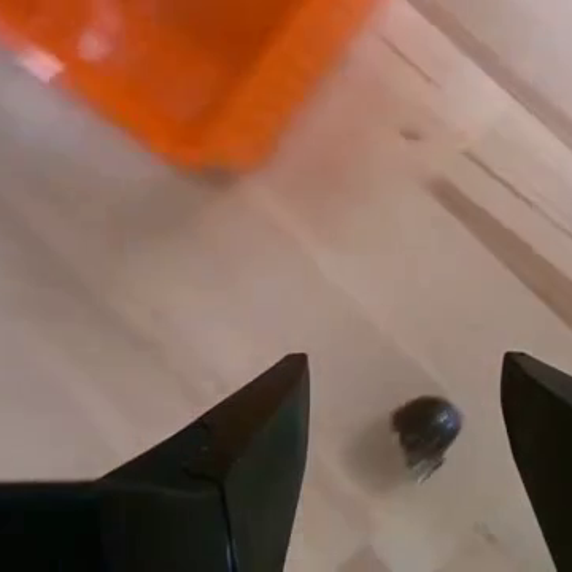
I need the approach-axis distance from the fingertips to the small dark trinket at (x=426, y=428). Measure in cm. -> 4.2cm.
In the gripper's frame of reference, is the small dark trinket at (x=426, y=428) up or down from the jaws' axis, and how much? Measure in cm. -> 4.4cm down.
